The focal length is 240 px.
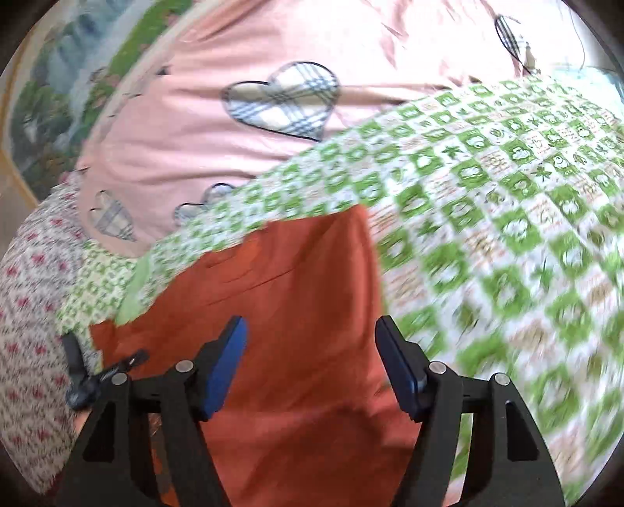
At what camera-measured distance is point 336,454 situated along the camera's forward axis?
13.5 centimetres

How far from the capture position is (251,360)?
22.6cm

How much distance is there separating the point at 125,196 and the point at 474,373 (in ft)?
2.303

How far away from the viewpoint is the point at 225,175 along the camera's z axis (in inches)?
17.86

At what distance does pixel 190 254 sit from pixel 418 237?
423mm

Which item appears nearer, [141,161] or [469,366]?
[469,366]

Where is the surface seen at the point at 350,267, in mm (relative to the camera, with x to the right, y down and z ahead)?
(38, 7, 229)

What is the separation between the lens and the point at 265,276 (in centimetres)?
30.9

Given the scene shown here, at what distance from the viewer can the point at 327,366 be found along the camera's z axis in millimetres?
179

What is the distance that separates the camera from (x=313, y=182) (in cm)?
35.4

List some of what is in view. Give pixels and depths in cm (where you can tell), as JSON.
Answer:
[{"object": "sweater", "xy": [296, 320], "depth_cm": 23.4}, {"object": "green-and-white checked bedsheet", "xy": [507, 218], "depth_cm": 16.1}, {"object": "floral cover", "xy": [27, 312]}]

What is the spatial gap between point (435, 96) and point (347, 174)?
0.755ft

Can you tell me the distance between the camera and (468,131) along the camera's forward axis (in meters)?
0.235

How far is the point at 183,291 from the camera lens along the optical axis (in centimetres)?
37.4

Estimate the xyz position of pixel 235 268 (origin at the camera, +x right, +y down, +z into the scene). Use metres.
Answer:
(-0.111, 0.014, 0.354)

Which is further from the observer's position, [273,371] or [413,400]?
[273,371]

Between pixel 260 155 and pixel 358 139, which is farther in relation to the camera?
pixel 260 155

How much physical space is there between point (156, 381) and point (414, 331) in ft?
0.561
